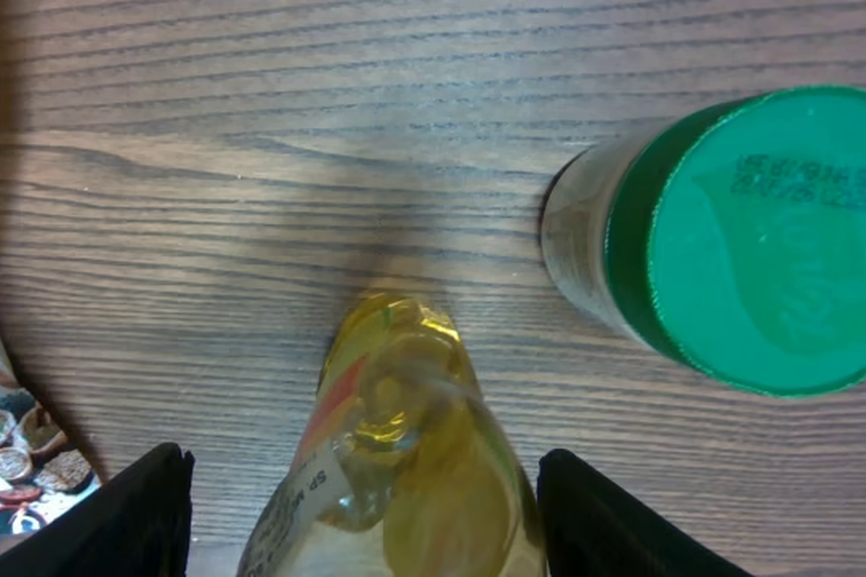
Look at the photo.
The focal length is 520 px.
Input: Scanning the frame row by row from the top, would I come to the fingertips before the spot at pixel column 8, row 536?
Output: yes
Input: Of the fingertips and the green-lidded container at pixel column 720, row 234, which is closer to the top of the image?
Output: the green-lidded container at pixel column 720, row 234
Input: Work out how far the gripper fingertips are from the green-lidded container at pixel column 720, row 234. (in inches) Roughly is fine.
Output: around 3in
